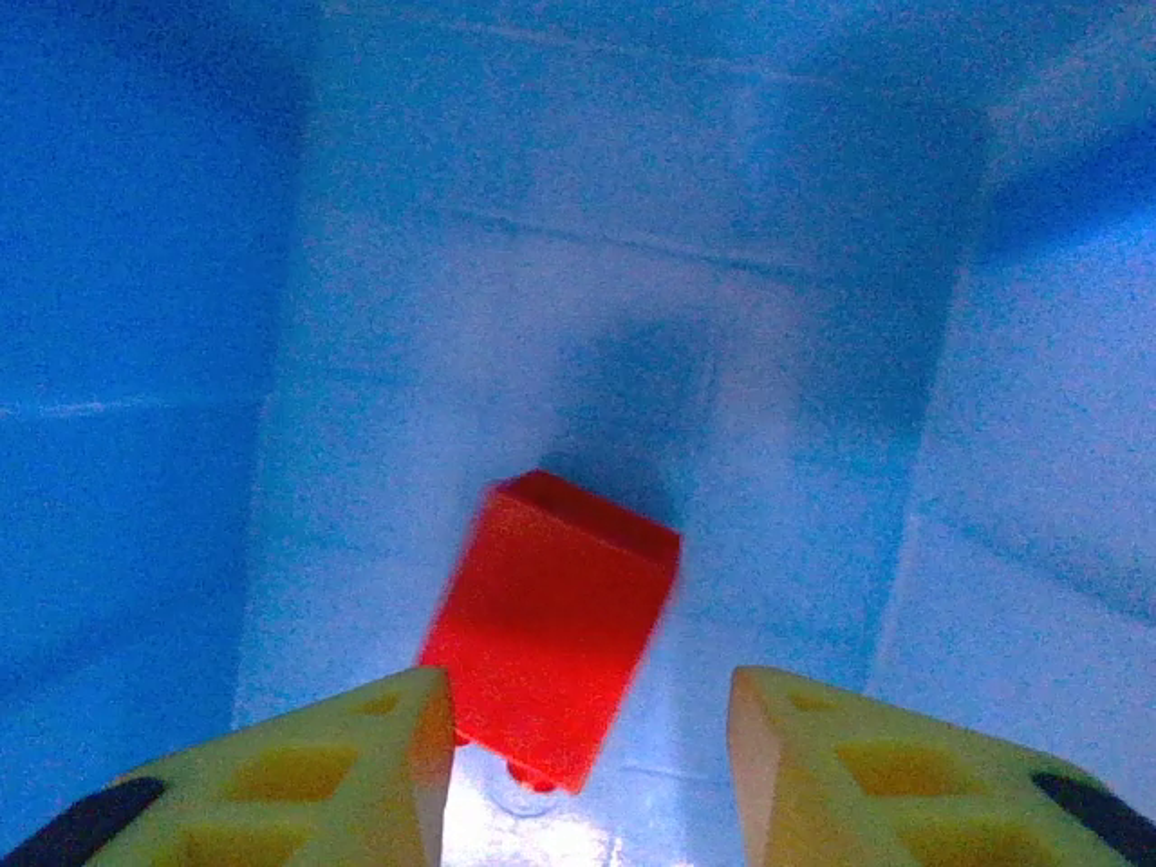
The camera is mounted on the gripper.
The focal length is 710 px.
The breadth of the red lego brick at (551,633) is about 3.2 cm.
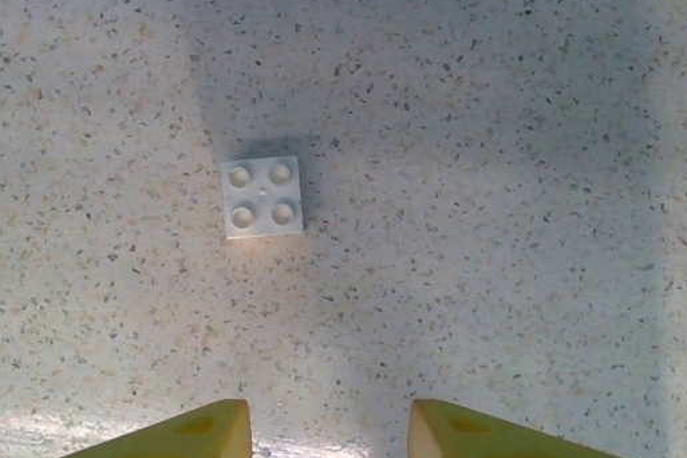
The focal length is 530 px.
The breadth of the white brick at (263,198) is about 3.1 cm.
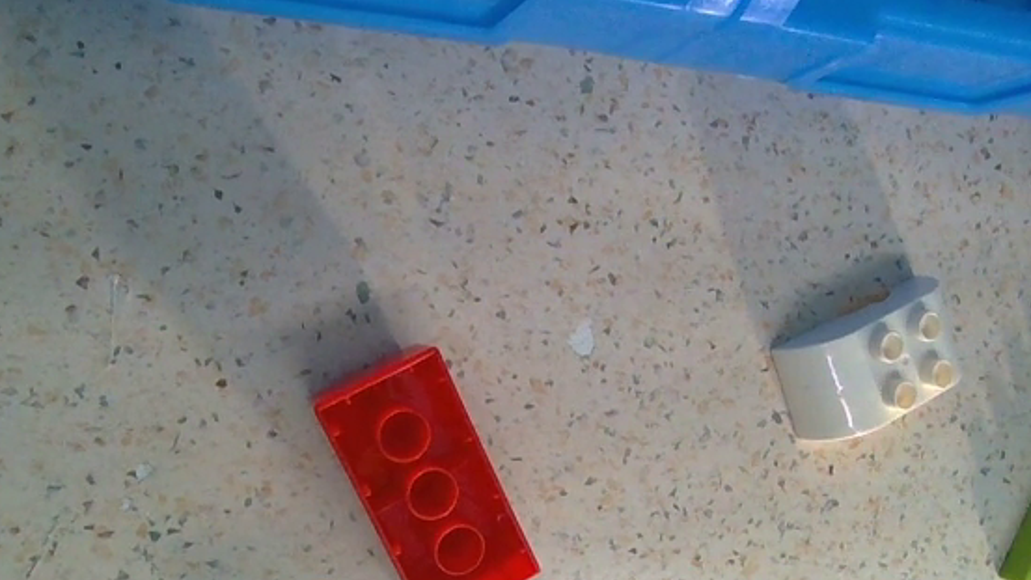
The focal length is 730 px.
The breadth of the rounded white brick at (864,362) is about 3.4 cm.
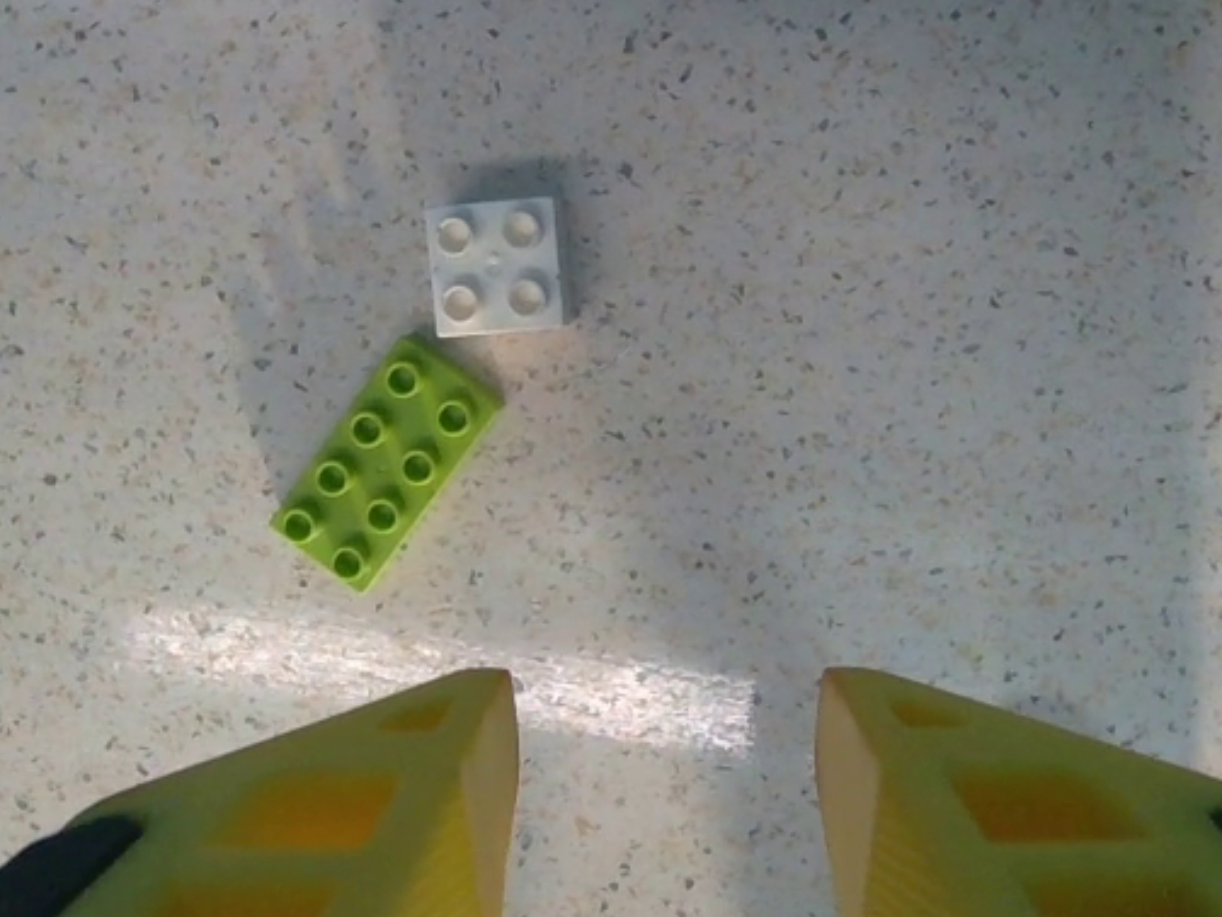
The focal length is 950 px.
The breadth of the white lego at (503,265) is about 3.2 cm.
